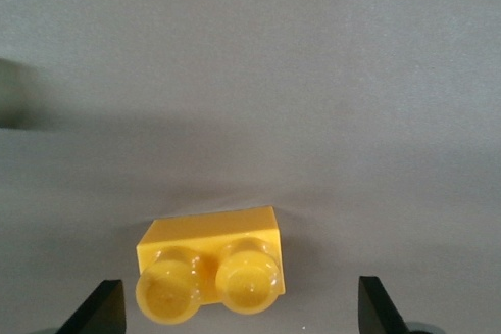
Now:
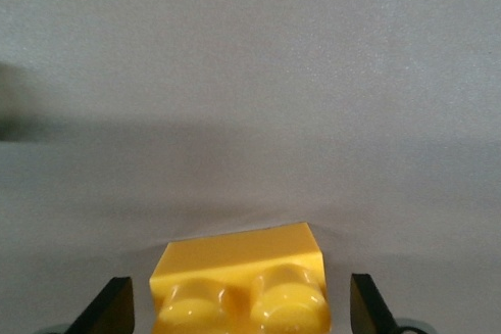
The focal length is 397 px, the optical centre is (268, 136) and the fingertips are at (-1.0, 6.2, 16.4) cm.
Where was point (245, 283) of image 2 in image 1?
[214, 251]
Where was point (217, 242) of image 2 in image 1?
[195, 220]
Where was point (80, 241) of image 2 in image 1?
[78, 216]
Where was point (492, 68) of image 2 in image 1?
[434, 81]
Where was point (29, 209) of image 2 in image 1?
[36, 187]
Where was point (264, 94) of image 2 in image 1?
[239, 96]
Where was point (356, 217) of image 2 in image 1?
[315, 203]
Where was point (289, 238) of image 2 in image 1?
[254, 218]
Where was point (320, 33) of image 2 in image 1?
[289, 46]
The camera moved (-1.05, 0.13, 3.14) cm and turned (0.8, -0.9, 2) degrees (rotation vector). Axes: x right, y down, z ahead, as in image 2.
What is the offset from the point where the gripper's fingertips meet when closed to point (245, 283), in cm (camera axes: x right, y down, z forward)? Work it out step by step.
In image 1: (214, 251)
Lens distortion: small
Corrected for the turn = (214, 251) rotated by (-0.8, 0.9, -2) degrees = (224, 259)
Shift in y = 259 - 283 = -24 px
Pixels from centre = 259 - 136 = 123 px
Depth = (focal length * move down - pixels from centre * move ahead) / shift = (397 * 0.13 - 123 * 3.14) / (-24) = (51.61 - 386.22) / (-24) = -334.61 / (-24) = 13.9 cm
Right of the camera = (x - centre x) * depth / focal length = (245 - 268) * 13.9 / 397 = -0.8 cm
Down from the camera = (y - centre y) * depth / focal length = (283 - 136) * 13.9 / 397 = 5.1 cm
From the fingertips = (right, down, depth) - fingertips = (-0.8, 5.1, 13.9) - (-1.0, 6.2, 16.4) = (0.2, -1.1, -2.5) cm
Between the fingers? maybe
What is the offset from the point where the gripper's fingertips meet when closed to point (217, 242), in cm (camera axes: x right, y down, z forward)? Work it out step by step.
In image 1: (195, 220)
Lens distortion: small
Corrected for the turn = (195, 220) rotated by (-0.8, 0.9, -2) degrees = (204, 228)
Shift in y = 228 - 242 = -14 px
Pixels from centre = 228 - 136 = 92 px
Depth = (focal length * move down - pixels from centre * move ahead) / shift = (397 * 0.13 - 92 * 3.14) / (-14) = (51.61 - 288.88) / (-14) = -237.27 / (-14) = 16.9 cm
Right of the camera = (x - centre x) * depth / focal length = (217 - 268) * 16.9 / 397 = -2.2 cm
Down from the camera = (y - centre y) * depth / focal length = (242 - 136) * 16.9 / 397 = 4.5 cm
From the fingertips = (right, down, depth) - fingertips = (-2.2, 4.5, 16.9) - (-1.0, 6.2, 16.4) = (-1.2, -1.7, 0.5) cm
Between the fingers? maybe
